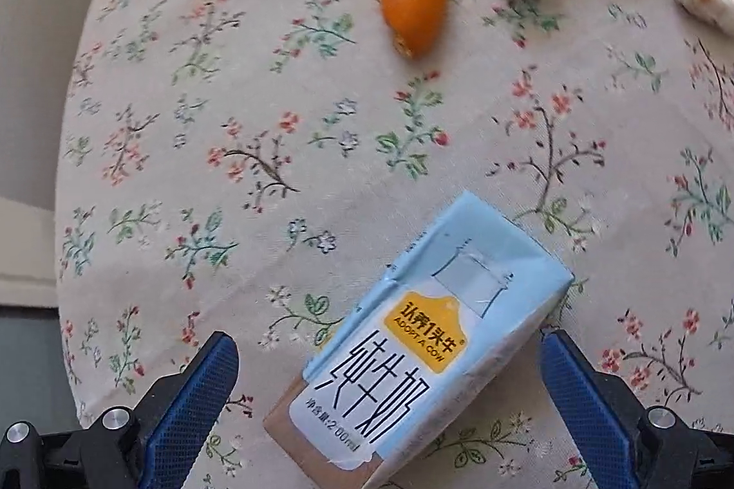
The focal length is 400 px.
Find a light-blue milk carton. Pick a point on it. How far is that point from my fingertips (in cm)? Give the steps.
Where the fingertips would meet: pixel (390, 333), depth: about 13.1 cm
Light-blue milk carton: pixel (420, 357), depth: about 12.7 cm
Ahead = object depth - fingertip depth = 12.7 - 13.1 = -0.4 cm
Right of the fingertips: about 1.0 cm
Down from the fingertips: about 0.7 cm
Distance = sqrt(ahead^2 + right^2 + down^2) = sqrt((-0.4)^2 + 1.0^2 + 0.7^2) = 1.3 cm
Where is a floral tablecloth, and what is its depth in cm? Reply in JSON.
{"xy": [237, 112], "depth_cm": 19.3}
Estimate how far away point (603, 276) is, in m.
0.149
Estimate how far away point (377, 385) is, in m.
0.127
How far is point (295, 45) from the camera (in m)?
0.193
